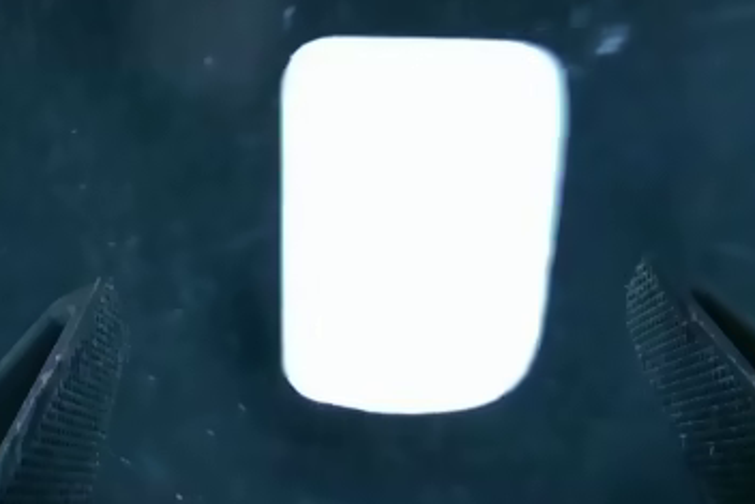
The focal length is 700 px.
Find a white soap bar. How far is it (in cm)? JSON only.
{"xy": [421, 116], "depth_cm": 14.5}
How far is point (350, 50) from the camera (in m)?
0.143
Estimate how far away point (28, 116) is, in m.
0.159
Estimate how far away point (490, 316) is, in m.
0.161
